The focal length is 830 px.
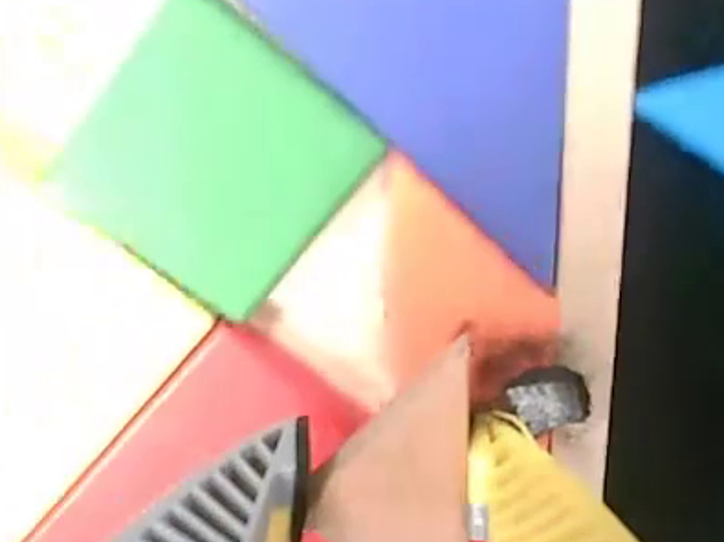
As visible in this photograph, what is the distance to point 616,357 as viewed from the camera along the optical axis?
0.14 meters

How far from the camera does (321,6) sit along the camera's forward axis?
112mm

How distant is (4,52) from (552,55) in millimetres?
74

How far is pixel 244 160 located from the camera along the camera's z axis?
121 millimetres

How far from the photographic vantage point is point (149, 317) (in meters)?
0.13

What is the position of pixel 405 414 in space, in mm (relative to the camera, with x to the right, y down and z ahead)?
(6, 19, 110)

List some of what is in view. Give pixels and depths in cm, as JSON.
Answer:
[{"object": "red triangle", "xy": [176, 458], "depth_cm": 13.4}, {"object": "square wooden tray", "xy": [603, 163], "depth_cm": 11.9}, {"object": "pale tan triangle", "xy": [405, 491], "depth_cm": 10.6}, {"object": "orange triangle", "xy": [449, 282], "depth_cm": 12.6}, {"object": "dark blue triangle", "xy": [442, 81], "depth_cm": 11.3}, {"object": "green square", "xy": [213, 143], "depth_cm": 12.0}]

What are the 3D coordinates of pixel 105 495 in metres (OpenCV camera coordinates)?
(-0.042, 0.037, 0.136)

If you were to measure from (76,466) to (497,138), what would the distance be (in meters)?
0.08

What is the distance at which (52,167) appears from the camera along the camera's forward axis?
12.0cm

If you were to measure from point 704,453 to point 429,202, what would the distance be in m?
0.07

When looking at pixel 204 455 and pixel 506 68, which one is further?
pixel 204 455

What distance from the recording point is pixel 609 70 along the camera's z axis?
0.12 meters

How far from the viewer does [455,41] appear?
11.2cm

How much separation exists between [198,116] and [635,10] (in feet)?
0.20

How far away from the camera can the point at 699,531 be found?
147mm
